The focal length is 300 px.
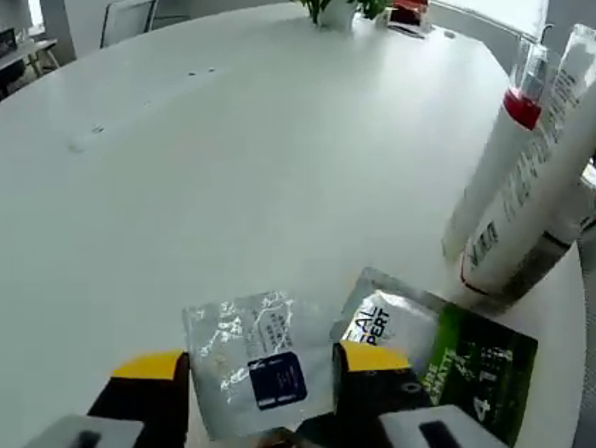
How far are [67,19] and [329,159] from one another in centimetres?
263.9

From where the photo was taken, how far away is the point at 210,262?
0.197 meters

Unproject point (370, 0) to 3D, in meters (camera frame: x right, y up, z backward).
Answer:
(0.254, 0.681, -0.723)

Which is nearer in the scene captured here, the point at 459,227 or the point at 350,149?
the point at 459,227

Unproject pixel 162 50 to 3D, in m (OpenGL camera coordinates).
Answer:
(-0.317, 0.423, -0.582)

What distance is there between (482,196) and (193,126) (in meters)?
0.300

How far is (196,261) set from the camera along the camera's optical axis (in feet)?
0.647

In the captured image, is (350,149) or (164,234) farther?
(350,149)

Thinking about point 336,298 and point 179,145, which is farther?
point 179,145

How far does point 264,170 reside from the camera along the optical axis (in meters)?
0.269

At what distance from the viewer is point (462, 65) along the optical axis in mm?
669

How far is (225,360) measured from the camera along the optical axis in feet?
0.361

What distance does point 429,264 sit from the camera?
0.209m

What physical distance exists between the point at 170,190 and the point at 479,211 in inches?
9.55

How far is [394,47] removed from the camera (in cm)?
68.7

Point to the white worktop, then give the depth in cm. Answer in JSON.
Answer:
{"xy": [79, 240], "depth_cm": 19.7}

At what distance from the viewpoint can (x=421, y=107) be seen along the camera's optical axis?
40.2cm

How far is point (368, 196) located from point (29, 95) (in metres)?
0.771
